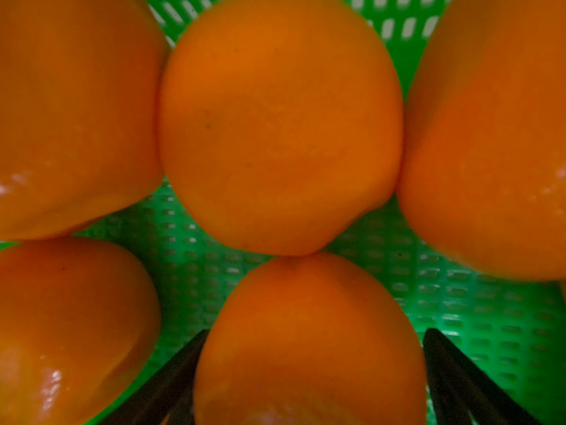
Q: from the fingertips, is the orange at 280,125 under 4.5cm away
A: no
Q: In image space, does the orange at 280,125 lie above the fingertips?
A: yes
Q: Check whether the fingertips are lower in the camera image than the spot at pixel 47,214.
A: yes
